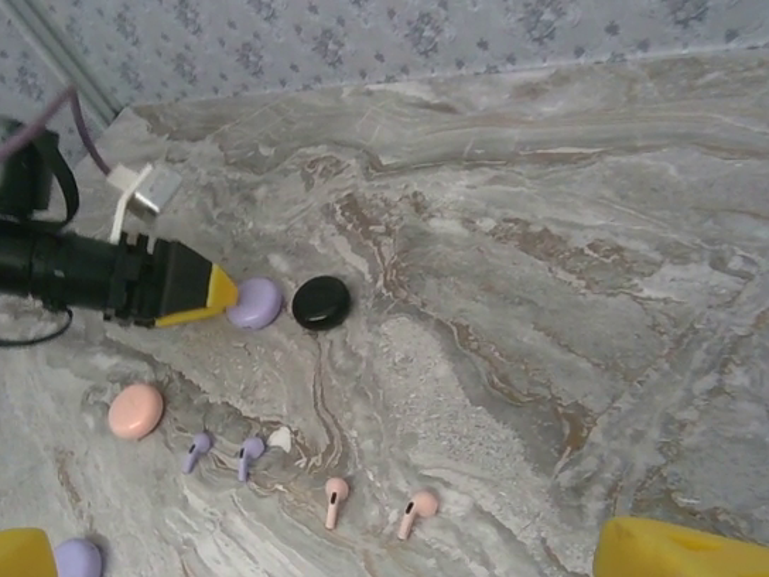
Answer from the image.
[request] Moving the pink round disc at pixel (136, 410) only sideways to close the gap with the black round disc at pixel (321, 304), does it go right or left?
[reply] right
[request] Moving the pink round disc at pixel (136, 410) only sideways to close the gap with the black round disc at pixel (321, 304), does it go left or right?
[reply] right
